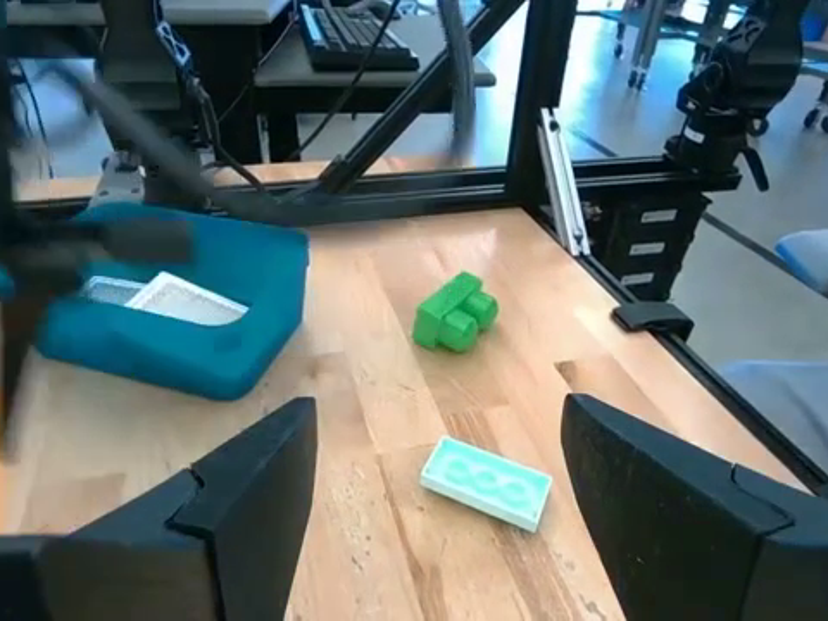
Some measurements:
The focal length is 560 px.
Question: If the green plastic block at [457, 313] stays put, which way does the teal bin at [204, 361] go to reach it, right or left?
Answer: right

Question: Estimate the width of the green plastic block at [457, 313]: is it below 8.5 cm? Yes or no?
Answer: Yes

